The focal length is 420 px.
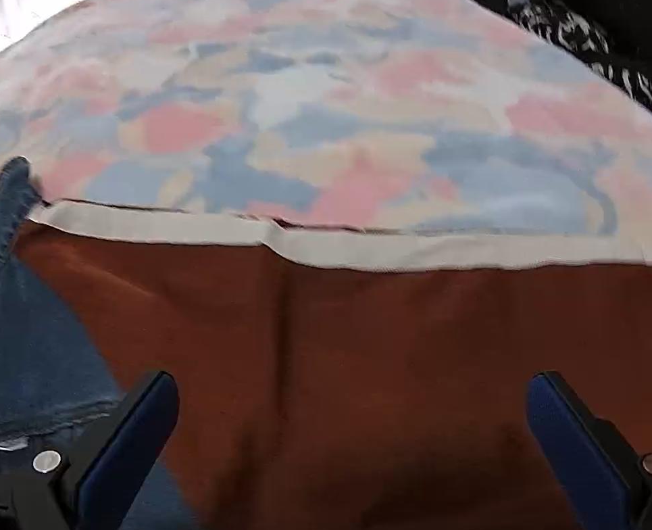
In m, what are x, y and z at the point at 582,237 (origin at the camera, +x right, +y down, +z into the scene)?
(0.161, -0.017, 0.226)

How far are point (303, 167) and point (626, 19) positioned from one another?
0.671 m

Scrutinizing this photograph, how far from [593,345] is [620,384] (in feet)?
0.083

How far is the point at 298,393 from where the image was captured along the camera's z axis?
0.178 m

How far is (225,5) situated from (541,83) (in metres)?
0.492

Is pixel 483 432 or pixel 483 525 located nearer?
pixel 483 525

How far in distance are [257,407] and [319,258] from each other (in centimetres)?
9.7

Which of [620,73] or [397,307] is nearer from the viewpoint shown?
[397,307]

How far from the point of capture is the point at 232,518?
0.453 ft

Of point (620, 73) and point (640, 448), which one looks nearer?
point (640, 448)

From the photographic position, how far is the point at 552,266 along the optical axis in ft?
0.695

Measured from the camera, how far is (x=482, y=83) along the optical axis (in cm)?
34.4

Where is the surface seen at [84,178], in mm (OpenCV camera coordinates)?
(-216, -75, 320)

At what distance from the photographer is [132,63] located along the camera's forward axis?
462mm

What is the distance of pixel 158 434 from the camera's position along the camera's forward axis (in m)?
0.094

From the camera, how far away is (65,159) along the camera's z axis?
13.62 inches

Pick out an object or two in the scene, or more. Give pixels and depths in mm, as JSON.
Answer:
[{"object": "bed", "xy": [316, 97], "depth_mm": 357}, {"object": "large rust-brown cloth", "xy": [416, 360], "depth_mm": 181}]

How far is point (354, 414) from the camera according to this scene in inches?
6.48
